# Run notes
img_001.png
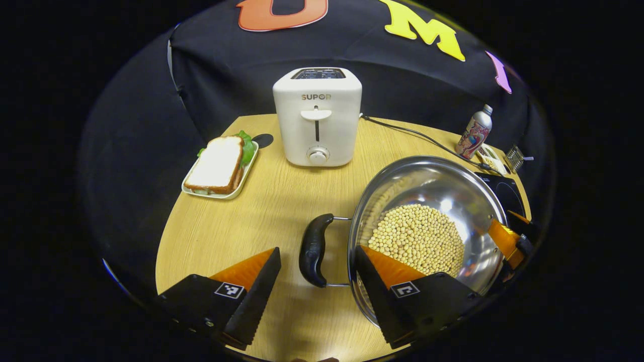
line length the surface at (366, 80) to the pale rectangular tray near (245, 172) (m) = 0.483
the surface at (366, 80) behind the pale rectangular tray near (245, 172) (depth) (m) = 0.159
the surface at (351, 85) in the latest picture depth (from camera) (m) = 0.164
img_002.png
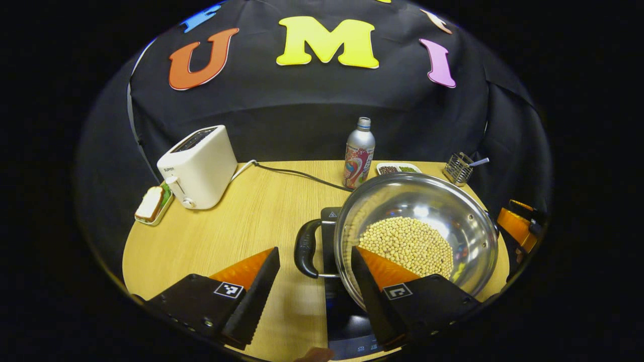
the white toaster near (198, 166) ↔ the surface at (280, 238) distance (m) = 0.235
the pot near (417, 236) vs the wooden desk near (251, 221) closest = pot
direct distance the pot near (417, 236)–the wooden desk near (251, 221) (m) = 0.310
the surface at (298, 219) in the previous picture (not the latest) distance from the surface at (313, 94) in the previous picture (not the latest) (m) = 0.185
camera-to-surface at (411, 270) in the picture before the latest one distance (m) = 0.089
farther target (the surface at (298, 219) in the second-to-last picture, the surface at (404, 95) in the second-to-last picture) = surface at (404, 95) in the second-to-last picture
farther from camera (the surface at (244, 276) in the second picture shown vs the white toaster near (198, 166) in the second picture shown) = white toaster near (198, 166) in the second picture shown
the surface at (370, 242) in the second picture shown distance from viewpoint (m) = 0.212
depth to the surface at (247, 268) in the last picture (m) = 0.097
